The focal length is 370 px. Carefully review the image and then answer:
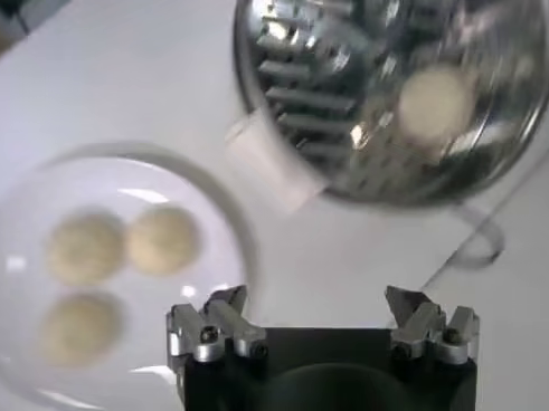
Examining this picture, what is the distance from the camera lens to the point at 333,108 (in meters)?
0.362

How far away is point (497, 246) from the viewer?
1.870 ft

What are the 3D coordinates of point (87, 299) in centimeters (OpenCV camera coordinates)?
(-23.0, 11.7, 46.8)

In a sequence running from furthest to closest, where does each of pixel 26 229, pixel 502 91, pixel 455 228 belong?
pixel 455 228
pixel 26 229
pixel 502 91

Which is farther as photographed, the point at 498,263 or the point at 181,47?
the point at 498,263

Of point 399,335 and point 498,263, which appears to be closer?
point 399,335

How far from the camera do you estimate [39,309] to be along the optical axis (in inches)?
18.21

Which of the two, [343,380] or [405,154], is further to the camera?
[405,154]

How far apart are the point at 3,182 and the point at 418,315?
1.580ft

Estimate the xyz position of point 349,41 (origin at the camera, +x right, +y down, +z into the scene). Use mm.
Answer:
(75, -162, 358)

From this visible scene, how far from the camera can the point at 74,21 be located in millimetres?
449

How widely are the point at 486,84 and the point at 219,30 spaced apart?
0.326m

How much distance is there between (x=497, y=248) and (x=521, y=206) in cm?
8.2

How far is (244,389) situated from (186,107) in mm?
408

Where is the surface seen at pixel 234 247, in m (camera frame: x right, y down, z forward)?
(-0.051, 0.054, 0.477)

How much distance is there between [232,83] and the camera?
19.04 inches

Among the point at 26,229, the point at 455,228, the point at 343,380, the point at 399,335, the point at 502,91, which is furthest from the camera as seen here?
the point at 455,228

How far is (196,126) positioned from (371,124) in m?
0.229

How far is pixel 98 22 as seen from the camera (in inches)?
17.85

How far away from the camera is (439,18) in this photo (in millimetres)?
370

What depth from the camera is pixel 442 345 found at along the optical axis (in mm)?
143

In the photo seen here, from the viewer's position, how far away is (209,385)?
0.430 ft

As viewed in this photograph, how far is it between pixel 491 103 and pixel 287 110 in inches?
7.75
